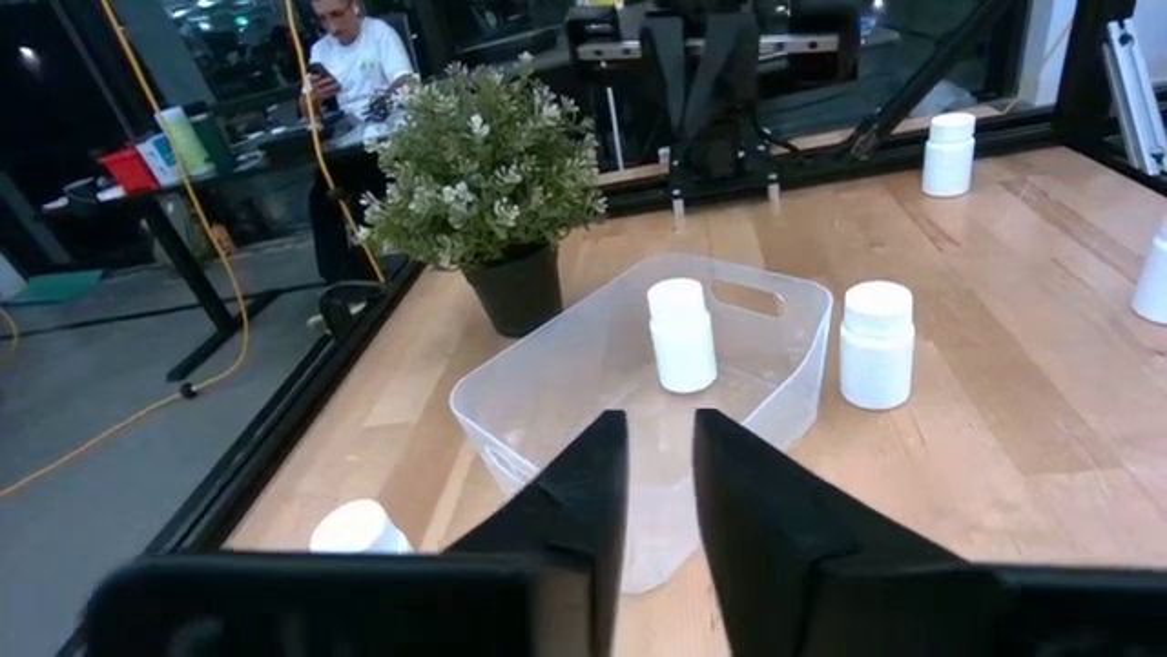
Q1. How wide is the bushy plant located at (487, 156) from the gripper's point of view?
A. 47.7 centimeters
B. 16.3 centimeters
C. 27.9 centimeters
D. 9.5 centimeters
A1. B

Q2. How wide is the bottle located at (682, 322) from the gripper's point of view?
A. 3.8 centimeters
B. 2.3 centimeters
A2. A

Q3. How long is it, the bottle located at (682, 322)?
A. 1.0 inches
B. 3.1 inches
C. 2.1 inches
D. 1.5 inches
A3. B

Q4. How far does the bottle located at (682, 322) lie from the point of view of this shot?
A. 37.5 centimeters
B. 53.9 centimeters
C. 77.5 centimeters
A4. A

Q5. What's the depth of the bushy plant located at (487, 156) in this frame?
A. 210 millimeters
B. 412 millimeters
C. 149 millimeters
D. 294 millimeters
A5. B

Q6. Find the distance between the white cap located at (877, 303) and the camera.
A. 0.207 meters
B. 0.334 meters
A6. B

